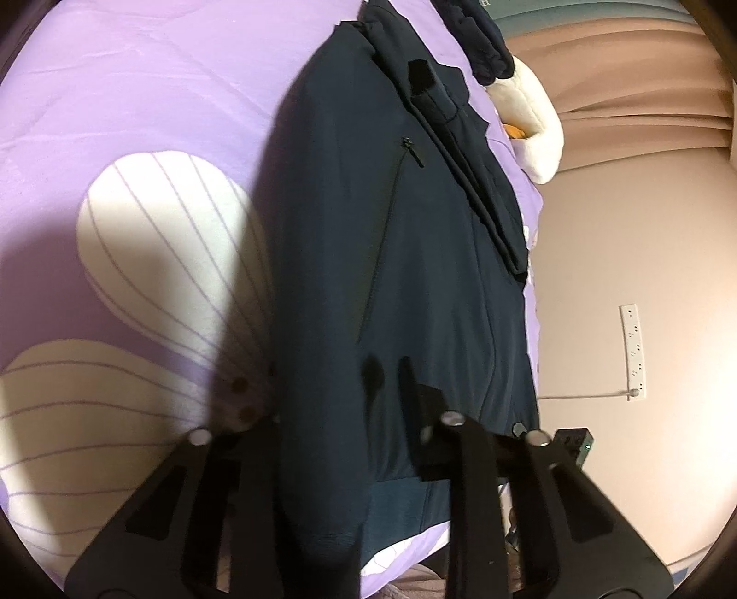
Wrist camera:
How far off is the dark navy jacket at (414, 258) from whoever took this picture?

17.5 centimeters or so.

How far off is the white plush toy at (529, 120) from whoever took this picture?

63.4 centimeters or so.

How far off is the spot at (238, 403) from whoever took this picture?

8.3 centimeters or so.

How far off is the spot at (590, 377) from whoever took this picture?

86.8 centimeters or so.

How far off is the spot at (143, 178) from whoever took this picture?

6.2 centimeters or so.

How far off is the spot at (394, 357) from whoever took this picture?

14.7 centimeters or so.

